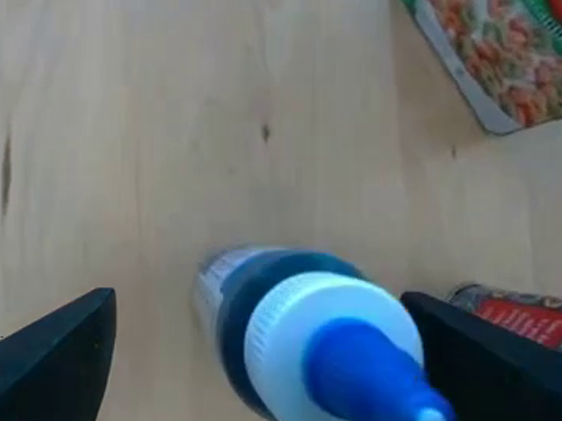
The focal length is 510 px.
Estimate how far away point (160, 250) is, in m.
0.172
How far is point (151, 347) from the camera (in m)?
0.171
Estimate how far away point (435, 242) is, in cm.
18.2
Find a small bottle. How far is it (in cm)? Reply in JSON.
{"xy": [314, 335], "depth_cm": 7.8}
